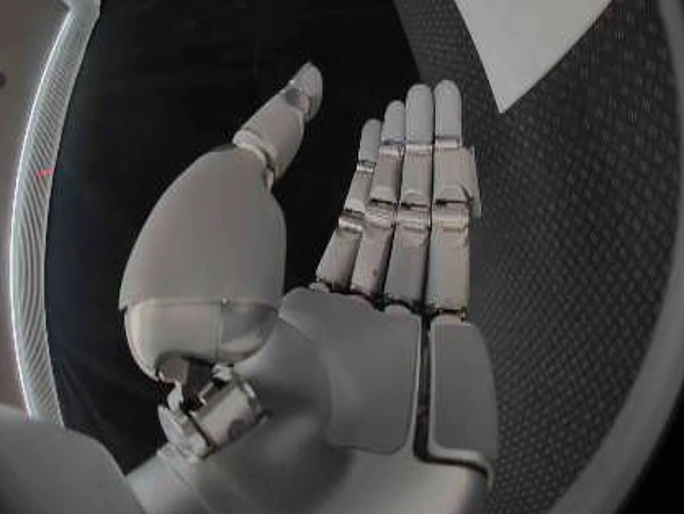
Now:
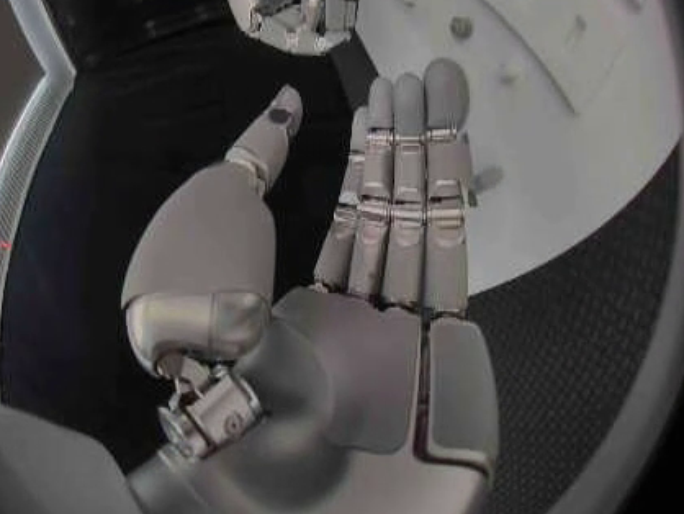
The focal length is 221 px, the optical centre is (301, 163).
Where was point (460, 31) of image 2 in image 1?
out of view
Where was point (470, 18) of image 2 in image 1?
out of view
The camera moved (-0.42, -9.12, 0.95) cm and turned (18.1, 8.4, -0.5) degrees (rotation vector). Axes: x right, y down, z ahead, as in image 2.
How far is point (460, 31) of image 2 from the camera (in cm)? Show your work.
In image 1: out of view, so can't triangulate
Depth: about 15.0 cm
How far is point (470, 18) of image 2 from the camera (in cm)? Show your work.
In image 1: out of view, so can't triangulate
Depth: about 13.6 cm
